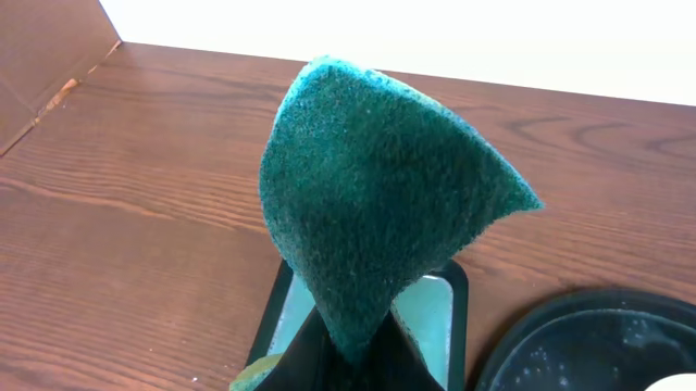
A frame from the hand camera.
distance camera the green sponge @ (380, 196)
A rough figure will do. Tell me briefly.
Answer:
Around 0.07 m.
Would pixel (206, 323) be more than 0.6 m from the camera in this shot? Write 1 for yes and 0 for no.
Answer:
0
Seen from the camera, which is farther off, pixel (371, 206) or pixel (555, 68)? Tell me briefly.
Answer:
pixel (555, 68)
